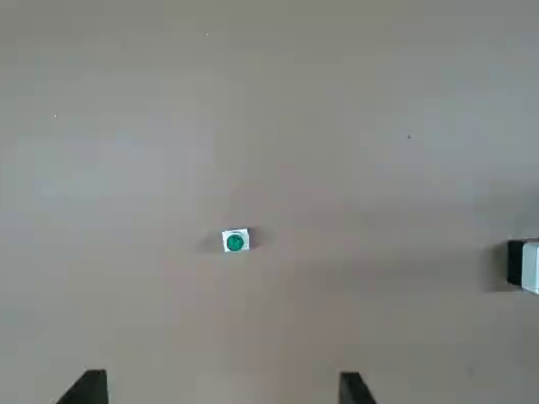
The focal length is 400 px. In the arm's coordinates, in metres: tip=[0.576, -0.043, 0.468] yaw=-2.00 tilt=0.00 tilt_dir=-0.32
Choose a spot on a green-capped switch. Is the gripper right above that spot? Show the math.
Green-capped switch: pixel (235, 238)
Where the gripper would land: (246, 248)
Gap right in the image ≈ -0.015 m
Gap up in the image ≈ 0.016 m
Image right, in the arm's axes = (cos(yaw), sin(yaw)) = (cos(-2.00), sin(-2.00)) = (-0.416, -0.909)
Image up, in the arm's axes = (-sin(yaw), cos(yaw)) = (0.909, -0.416)
Move = gap right × image right + gap up × image up = -0.015 × (-0.416, -0.909) + 0.016 × (0.909, -0.416) = (0.021, 0.007) m
New position = tip + move = (0.576, -0.043) + (0.021, 0.007) = (0.597, -0.036) m
Distance to move = √(0.021² + 0.007²) = 0.022 m
Lined up (within 0.02 m)? 0.022 ≥ 0.02, so no
